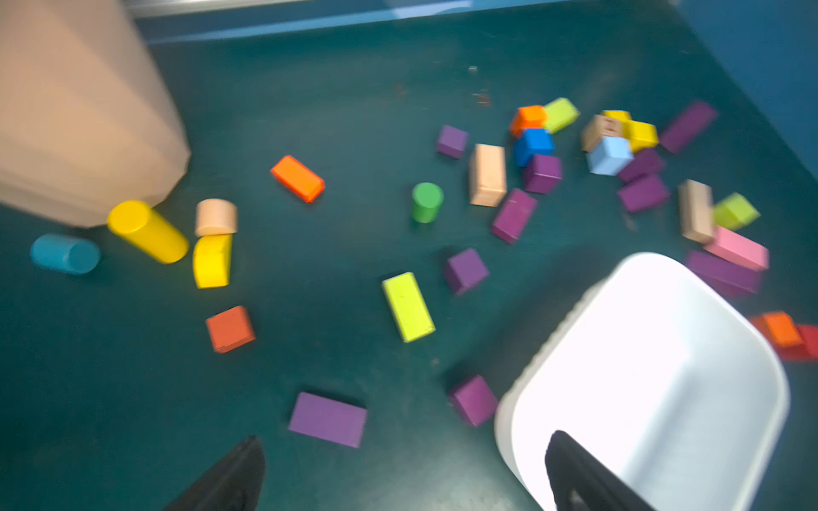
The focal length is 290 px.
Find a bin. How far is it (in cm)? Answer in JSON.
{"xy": [655, 376], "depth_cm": 29.9}
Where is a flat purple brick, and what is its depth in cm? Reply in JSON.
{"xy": [327, 419], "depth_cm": 24.2}
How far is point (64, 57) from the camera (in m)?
0.176
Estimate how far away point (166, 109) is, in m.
0.267
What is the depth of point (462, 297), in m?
0.303
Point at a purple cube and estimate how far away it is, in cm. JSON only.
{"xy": [473, 400], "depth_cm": 24.5}
